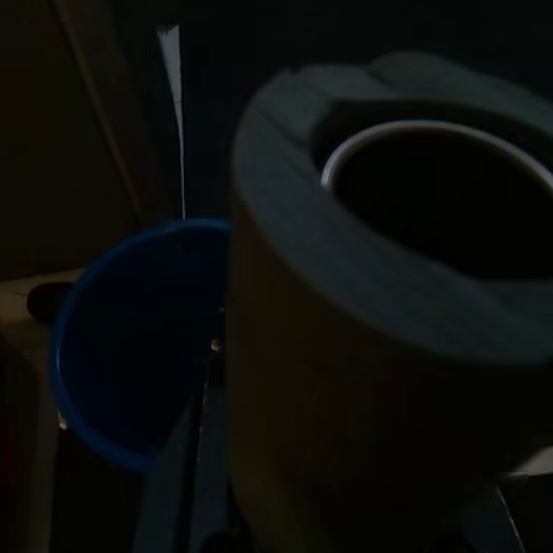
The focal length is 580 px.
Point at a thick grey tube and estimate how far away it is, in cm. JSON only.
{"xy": [395, 378], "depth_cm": 4.5}
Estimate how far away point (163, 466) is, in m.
0.074
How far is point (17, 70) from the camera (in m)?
0.664
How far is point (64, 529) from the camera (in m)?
0.770
